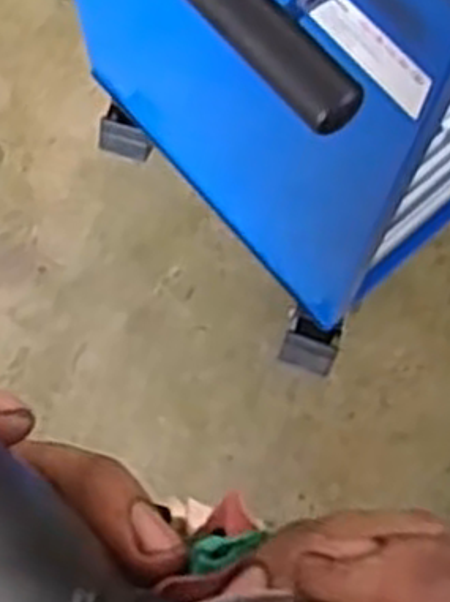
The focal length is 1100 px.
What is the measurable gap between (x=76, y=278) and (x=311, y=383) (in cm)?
34.9

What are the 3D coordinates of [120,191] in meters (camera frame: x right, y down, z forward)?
(-0.149, -0.155, 1.569)

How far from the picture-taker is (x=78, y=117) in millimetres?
1585

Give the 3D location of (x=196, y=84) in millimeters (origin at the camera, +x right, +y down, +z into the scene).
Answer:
(-34, -261, 1314)

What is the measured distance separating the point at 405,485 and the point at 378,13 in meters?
0.89

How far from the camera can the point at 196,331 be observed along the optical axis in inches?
59.68

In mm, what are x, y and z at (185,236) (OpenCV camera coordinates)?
(-56, -91, 1551)

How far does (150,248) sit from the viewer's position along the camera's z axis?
60.97 inches

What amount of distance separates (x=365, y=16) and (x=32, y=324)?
909 mm

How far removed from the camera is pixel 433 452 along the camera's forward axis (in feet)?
4.81

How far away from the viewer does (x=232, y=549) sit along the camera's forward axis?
239mm

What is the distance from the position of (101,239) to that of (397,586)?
1.37m

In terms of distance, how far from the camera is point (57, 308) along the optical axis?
1.51 meters

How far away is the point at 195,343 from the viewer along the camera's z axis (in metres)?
1.52

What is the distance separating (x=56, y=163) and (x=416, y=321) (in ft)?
1.80

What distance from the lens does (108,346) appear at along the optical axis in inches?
59.06

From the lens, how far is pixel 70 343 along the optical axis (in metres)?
1.48
